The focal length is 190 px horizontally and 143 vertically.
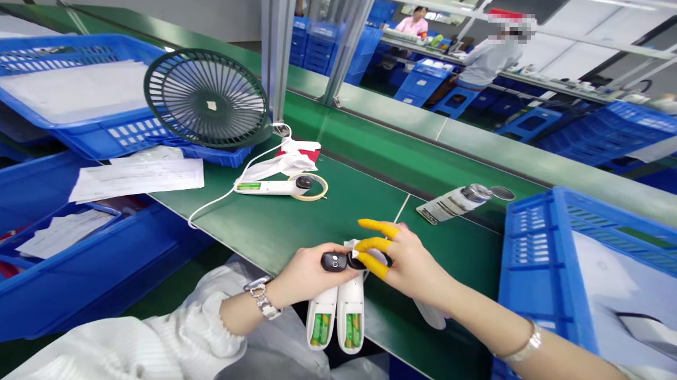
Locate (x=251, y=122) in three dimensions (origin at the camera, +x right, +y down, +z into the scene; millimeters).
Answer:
(-145, -149, 295)

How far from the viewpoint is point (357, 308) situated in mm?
266

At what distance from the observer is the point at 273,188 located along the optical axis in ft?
1.15

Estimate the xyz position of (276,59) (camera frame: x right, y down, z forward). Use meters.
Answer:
(-0.120, -0.338, 0.349)

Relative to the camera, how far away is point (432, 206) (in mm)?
417

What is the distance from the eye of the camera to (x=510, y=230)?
1.572ft

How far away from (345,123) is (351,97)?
0.27 m

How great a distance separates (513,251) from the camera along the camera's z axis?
1.446 feet

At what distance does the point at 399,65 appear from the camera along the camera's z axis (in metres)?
3.50

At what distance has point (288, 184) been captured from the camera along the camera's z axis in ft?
1.18

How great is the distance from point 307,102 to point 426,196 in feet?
2.12

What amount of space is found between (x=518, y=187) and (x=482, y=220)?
0.707 ft

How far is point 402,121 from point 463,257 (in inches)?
25.61

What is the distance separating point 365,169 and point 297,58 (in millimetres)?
3244

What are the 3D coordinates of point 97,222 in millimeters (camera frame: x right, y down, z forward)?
(-840, 155, 535)

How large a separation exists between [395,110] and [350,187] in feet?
2.05

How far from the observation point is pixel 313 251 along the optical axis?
10.17 inches

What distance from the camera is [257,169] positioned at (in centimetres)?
39.4
